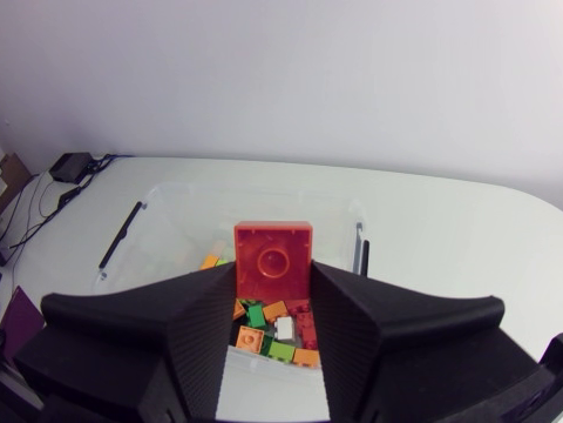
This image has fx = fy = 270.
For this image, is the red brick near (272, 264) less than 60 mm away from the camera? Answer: No
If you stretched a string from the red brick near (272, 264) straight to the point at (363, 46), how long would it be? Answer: About 408 mm
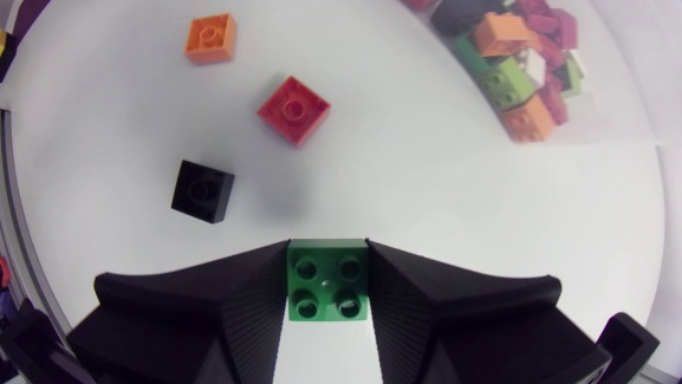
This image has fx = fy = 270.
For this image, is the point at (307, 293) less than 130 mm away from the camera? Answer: Yes
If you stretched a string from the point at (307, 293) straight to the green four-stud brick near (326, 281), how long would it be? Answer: About 9 mm
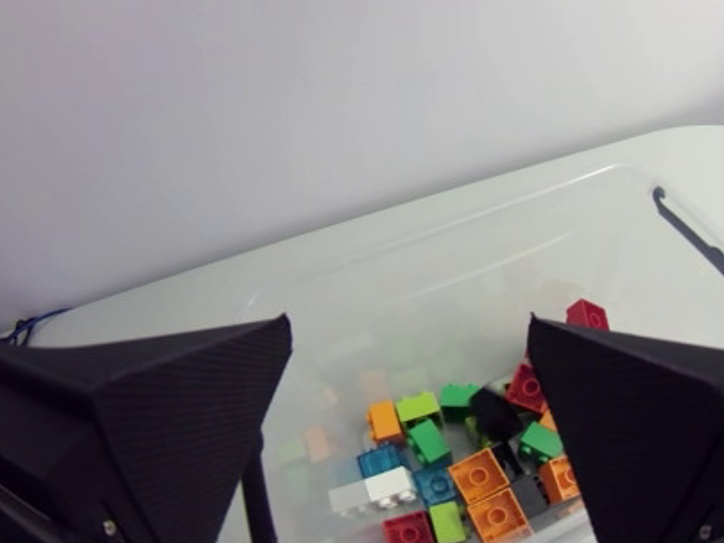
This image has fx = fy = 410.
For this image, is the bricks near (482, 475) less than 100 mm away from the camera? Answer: No
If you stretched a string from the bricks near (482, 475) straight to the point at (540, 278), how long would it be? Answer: About 148 mm
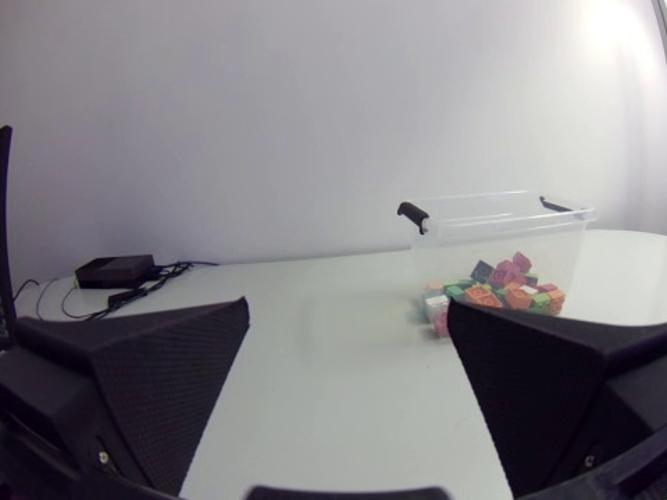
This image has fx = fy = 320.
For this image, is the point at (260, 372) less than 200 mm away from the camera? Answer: No
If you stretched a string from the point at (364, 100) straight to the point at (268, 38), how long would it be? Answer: About 293 mm
